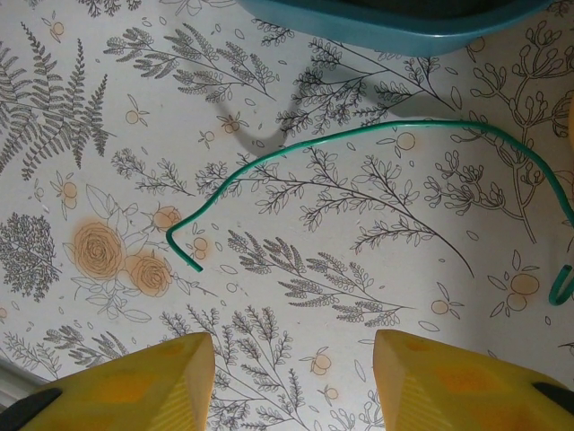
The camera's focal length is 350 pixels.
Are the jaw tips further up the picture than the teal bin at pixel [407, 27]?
No.
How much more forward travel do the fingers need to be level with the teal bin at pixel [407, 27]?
Approximately 2.3 inches.
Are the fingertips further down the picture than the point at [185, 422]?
No.
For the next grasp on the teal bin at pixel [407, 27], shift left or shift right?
Right.
